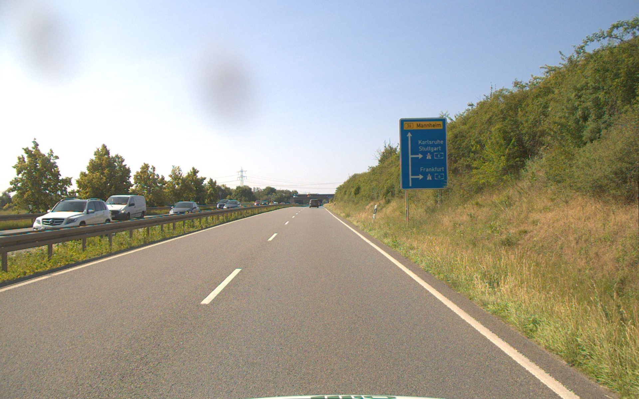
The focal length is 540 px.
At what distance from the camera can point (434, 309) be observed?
7511 millimetres

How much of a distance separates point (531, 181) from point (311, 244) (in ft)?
26.8

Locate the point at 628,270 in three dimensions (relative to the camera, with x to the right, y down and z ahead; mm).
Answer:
(5338, 1250, 9440)

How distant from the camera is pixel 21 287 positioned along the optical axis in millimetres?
9162

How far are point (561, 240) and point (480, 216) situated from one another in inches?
299

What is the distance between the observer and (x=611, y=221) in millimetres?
11076

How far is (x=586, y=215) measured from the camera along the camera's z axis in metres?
13.1

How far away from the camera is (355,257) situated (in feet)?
45.7

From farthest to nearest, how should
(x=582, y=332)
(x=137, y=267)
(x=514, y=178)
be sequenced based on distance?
(x=514, y=178) > (x=137, y=267) > (x=582, y=332)

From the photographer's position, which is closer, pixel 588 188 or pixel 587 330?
pixel 587 330

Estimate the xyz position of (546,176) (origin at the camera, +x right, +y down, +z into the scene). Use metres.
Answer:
(7.22, -0.62, 17.46)

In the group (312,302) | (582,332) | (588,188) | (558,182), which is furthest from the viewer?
(558,182)

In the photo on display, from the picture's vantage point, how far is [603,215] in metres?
12.3

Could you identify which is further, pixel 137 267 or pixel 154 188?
pixel 154 188

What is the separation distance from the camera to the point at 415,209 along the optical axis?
106 ft

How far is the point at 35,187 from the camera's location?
41.0m

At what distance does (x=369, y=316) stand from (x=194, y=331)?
7.32ft

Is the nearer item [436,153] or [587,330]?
[587,330]

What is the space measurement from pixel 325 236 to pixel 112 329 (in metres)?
15.7

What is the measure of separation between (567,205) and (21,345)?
1340cm

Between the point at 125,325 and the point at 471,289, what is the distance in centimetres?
532

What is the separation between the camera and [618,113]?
45.9 feet

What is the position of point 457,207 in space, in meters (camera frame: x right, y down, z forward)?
(6.18, 0.50, 25.00)
